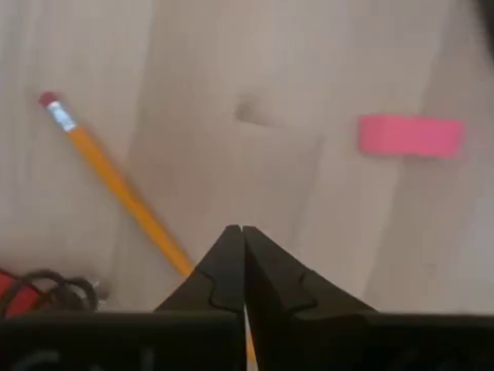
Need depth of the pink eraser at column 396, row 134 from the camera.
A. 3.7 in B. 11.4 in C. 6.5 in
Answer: C. 6.5 in
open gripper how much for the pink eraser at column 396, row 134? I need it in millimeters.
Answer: 19 mm
